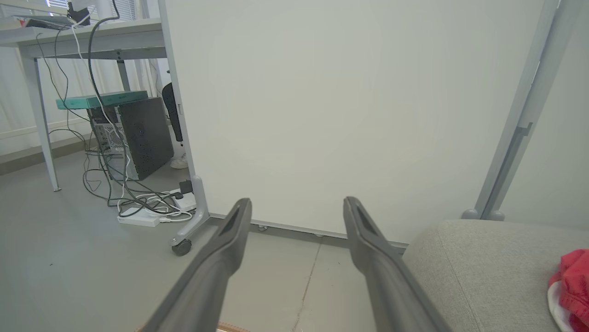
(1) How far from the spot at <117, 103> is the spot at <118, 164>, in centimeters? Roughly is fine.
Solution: Somewhere around 34 cm.
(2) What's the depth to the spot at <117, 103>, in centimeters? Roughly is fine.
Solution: Around 125 cm.
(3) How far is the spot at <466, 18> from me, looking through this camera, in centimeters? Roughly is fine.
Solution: The depth is 50 cm.
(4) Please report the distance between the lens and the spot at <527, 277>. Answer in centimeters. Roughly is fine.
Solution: 28 cm or so.
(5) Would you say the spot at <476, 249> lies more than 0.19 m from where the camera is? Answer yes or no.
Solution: Yes.
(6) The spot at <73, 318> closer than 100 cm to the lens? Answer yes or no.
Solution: Yes.
